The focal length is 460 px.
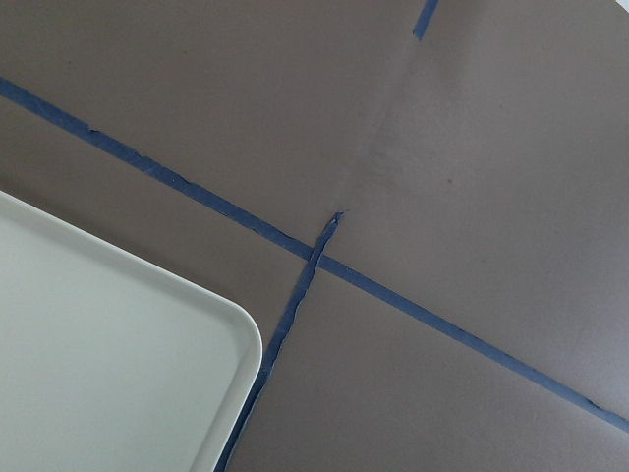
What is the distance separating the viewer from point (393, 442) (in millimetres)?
333

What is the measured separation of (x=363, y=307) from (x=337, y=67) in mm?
182

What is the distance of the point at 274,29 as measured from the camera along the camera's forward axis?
33.3 cm

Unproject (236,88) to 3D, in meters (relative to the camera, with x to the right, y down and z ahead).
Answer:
(-0.055, -0.104, 0.318)

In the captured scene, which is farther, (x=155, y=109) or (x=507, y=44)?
(x=507, y=44)

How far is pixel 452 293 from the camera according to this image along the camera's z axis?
36.5cm

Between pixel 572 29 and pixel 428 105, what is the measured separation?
0.20 m

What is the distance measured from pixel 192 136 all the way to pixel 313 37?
0.12 m

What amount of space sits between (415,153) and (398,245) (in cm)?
7.6

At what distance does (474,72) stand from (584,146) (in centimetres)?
13.9

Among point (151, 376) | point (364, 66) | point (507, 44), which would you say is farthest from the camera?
point (507, 44)

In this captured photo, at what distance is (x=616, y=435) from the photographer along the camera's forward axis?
1.359 ft

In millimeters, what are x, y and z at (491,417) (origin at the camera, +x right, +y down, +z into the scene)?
(142, 144, 367)

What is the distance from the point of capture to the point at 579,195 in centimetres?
42.9

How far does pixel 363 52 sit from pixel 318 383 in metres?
0.25

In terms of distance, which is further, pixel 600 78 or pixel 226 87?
pixel 600 78

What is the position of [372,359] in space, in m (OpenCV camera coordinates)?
(0.042, 0.088, 0.334)

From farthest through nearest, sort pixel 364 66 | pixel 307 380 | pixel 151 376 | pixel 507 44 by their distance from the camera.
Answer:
pixel 507 44, pixel 364 66, pixel 307 380, pixel 151 376

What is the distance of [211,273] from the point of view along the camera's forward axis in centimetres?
29.8

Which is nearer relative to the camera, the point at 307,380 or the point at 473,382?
the point at 307,380

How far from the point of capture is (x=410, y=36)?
0.38 m

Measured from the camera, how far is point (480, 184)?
38.7 centimetres

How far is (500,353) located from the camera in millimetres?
376
